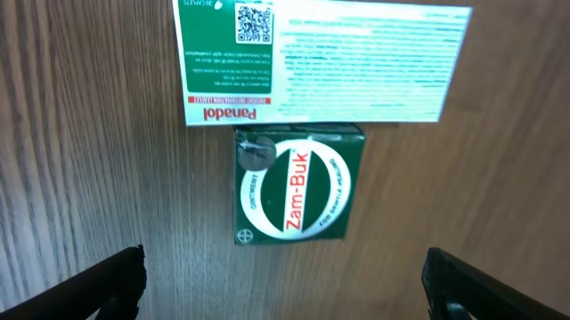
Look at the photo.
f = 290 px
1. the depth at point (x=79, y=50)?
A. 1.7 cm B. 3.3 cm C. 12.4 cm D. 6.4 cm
C. 12.4 cm
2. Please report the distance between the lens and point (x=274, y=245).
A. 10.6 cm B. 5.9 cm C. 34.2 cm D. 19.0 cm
D. 19.0 cm
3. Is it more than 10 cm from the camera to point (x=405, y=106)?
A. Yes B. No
A. Yes
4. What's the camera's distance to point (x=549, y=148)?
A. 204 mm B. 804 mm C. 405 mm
A. 204 mm
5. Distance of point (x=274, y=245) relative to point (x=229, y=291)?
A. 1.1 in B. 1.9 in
B. 1.9 in
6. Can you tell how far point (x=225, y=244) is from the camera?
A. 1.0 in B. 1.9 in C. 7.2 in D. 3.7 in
C. 7.2 in
